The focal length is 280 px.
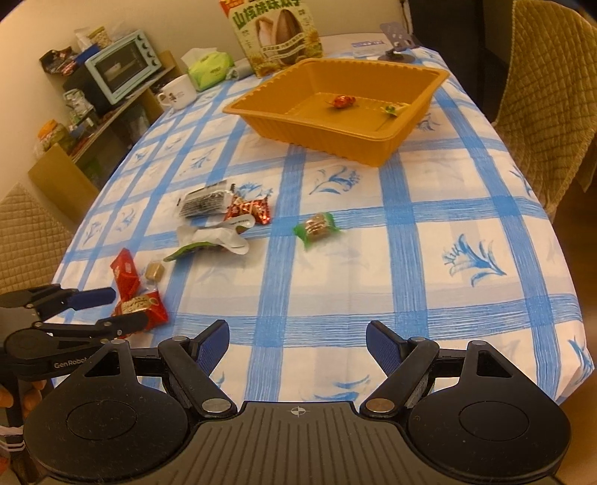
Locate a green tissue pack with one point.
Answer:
(209, 67)

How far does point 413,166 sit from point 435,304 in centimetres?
16.8

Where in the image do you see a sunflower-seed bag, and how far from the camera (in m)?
[278,37], 0.529 m

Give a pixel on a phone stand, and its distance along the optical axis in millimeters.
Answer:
[396,45], 444 millimeters

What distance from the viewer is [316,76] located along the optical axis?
43.3 cm

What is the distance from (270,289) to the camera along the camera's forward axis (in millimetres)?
255

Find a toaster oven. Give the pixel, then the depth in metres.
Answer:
(119, 71), 0.953 metres

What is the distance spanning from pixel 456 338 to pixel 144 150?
714 mm

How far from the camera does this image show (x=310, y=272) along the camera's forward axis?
0.828 ft

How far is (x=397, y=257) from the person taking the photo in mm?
235

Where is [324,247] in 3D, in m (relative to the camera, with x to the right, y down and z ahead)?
(0.024, -0.010, 0.263)

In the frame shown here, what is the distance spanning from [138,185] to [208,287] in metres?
0.340

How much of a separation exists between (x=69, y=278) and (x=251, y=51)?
644 millimetres

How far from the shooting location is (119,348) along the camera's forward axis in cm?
7.5

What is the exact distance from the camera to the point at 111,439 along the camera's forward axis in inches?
1.51

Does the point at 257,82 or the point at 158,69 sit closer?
the point at 257,82

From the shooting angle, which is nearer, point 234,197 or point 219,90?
point 234,197

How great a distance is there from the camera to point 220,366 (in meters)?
0.225

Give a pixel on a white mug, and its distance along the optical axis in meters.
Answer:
(177, 91), 0.620 meters

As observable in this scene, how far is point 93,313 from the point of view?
1.029 feet

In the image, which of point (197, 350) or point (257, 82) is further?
point (257, 82)

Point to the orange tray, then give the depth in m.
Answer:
(299, 125), 0.308 m

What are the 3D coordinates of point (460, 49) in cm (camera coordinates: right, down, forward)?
(59.9, -77.2, 68.2)
